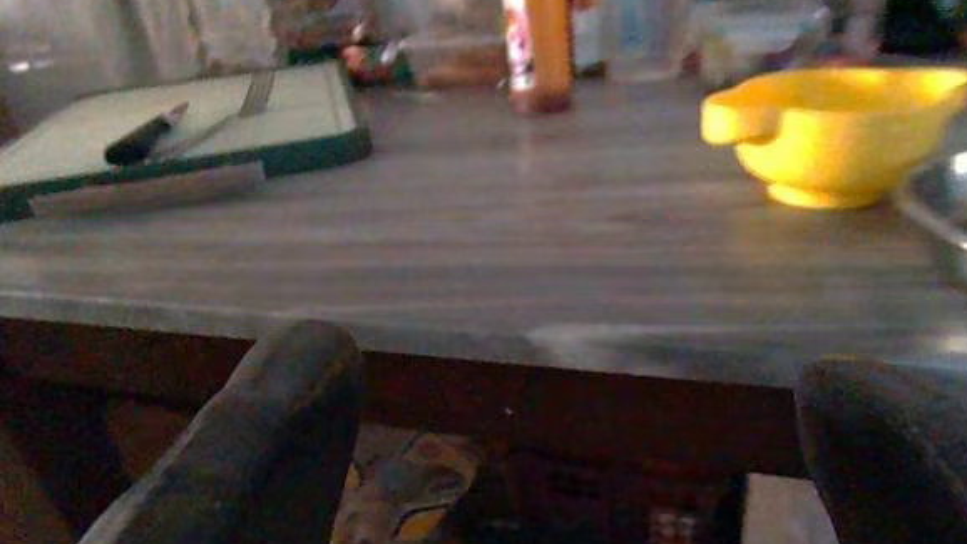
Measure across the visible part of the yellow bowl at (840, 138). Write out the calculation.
True size ~ 10.3 cm
Endpoints: (705, 138), (941, 138)
Size in pixels = 941 - 705 = 236 px
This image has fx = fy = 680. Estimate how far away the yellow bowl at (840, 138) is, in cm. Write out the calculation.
Distance from the camera = focal length * true size / size in pixels = 680 * 10.3 / 236 = 29.7 cm
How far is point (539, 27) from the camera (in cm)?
51.6
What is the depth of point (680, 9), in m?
0.624
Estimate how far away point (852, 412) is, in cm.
8.6
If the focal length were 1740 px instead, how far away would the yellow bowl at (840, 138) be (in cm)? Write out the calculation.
Distance from the camera = focal length * true size / size in pixels = 1740 * 10.3 / 236 = 75.9 cm
